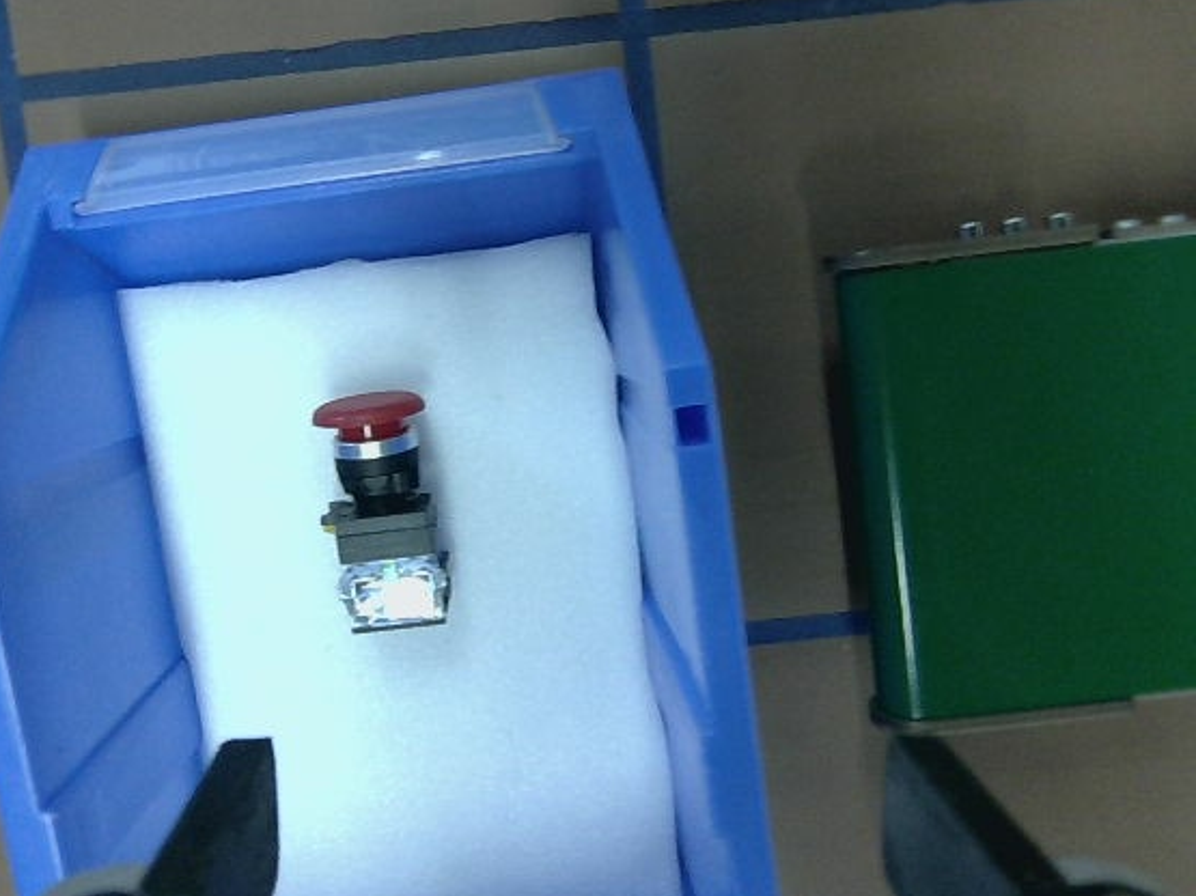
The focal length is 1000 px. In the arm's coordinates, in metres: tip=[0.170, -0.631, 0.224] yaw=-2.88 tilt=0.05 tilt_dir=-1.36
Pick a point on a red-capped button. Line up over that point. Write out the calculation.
Red-capped button: pixel (365, 416)
Where the gripper would land: (549, 521)
Error right in the picture ≈ -0.060 m
Error up in the picture ≈ 0.042 m
Picture right, in the arm's axes = (cos(yaw), sin(yaw)) = (cos(-2.88), sin(-2.88)) = (-0.966, -0.259)
Picture up, in the arm's axes = (-sin(yaw), cos(yaw)) = (0.259, -0.966)
Move = error right × picture right + error up × picture up = -0.060 × (-0.966, -0.259) + 0.042 × (0.259, -0.966) = (0.069, -0.025) m
Target = tip + move = (0.170, -0.631) + (0.069, -0.025) = (0.239, -0.656) m
Distance to move = √(0.069² + (-0.025)²) = 0.073 m
Lined up already (within 0.02 m)? 0.073 ≥ 0.02, so no
